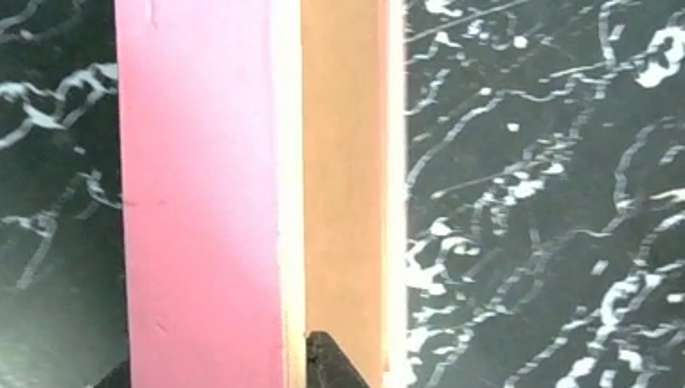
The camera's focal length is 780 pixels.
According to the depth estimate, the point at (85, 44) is 0.39 metres from the camera.
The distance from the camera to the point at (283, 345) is 0.10 metres.
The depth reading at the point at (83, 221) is 0.38 metres.
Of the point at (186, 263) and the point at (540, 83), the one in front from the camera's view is the point at (186, 263).
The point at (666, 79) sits 0.50 metres from the camera.
